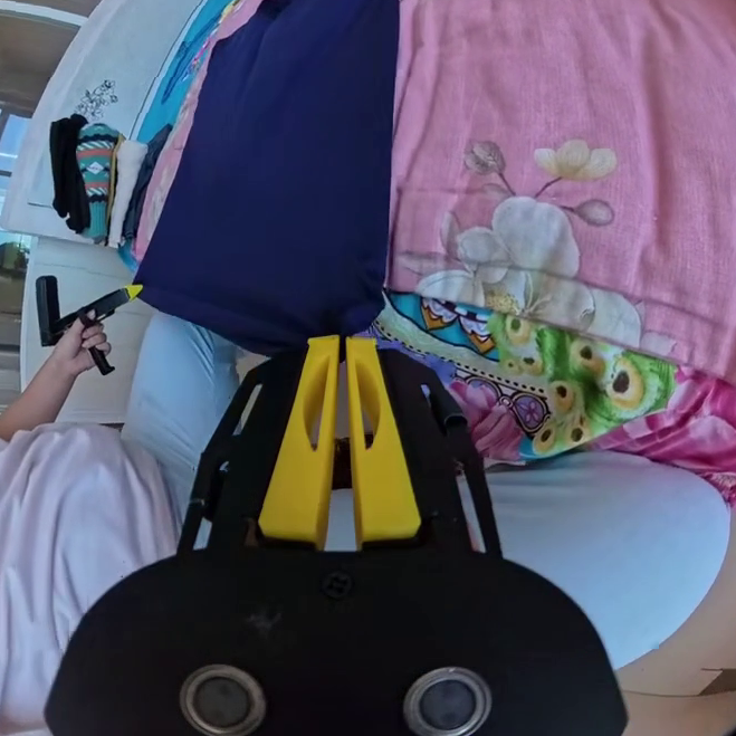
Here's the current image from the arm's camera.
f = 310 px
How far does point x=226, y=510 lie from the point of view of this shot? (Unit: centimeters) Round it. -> Roughly 6 cm.
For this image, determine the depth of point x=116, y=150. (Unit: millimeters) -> Roughly 599 mm.
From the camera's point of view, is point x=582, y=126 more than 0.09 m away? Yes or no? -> Yes.
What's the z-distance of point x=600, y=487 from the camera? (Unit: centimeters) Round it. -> Roughly 19 cm.
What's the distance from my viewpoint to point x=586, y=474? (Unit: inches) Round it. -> Roughly 8 in.
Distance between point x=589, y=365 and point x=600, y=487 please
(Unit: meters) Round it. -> Roughly 0.10 m.
